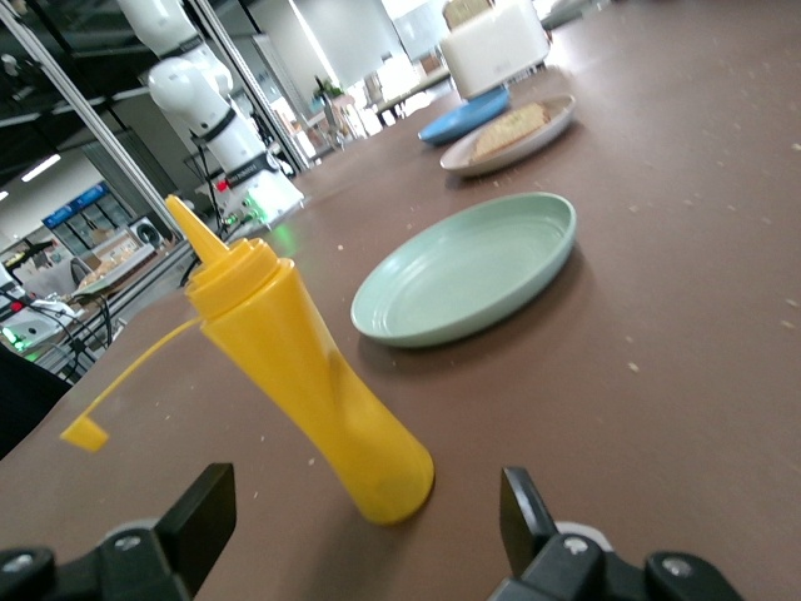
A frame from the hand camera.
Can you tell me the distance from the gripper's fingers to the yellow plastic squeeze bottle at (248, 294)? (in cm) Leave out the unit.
8.1

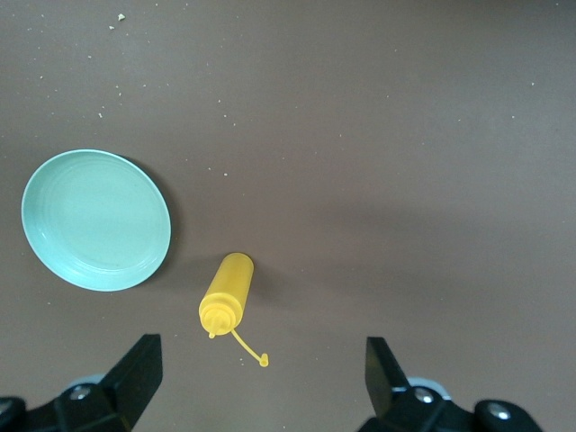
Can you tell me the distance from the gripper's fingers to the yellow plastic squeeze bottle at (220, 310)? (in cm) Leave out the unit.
21.2

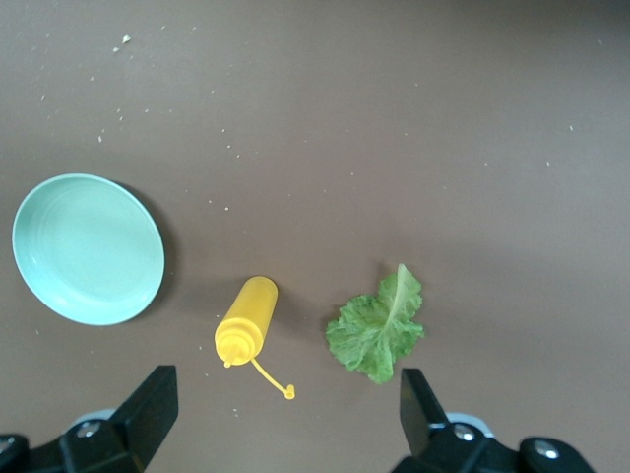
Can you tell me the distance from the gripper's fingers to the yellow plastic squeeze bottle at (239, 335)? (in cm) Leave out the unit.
20.5

